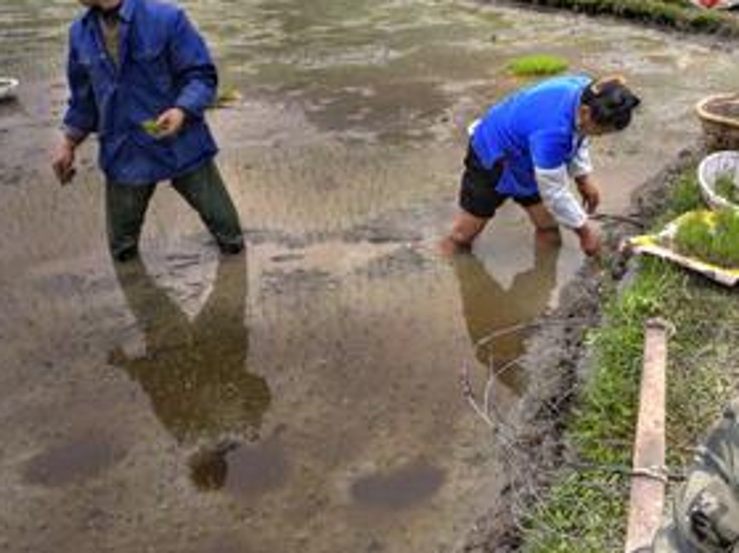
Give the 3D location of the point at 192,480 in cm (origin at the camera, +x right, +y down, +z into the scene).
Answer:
(-76, 92, 380)

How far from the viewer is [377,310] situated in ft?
16.8

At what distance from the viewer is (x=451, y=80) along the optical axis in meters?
9.83

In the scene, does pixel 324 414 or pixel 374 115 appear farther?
pixel 374 115

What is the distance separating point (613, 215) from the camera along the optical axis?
20.2ft

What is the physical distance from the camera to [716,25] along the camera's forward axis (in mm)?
12369

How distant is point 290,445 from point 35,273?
2.53 metres

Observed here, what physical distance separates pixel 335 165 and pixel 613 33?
23.1 feet

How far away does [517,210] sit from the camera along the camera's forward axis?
21.4 feet

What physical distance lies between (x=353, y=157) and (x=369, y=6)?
25.0 feet

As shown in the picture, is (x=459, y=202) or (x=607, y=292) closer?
(x=607, y=292)

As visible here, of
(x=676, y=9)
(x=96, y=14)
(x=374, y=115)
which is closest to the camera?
(x=96, y=14)

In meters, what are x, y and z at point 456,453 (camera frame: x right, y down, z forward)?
(0.42, 0.85, 3.85)

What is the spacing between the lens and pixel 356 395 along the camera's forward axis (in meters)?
4.32

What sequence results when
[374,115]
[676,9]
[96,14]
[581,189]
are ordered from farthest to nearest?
[676,9], [374,115], [581,189], [96,14]

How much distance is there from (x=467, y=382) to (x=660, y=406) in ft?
3.96

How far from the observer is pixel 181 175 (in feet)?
17.9

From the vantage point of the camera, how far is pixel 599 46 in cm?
1160

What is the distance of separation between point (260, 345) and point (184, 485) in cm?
121

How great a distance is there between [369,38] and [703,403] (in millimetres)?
9208

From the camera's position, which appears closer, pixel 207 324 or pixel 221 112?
pixel 207 324

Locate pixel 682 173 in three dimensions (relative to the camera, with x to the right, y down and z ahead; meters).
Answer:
(2.71, -0.91, 6.87)

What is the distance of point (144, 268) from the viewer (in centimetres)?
575
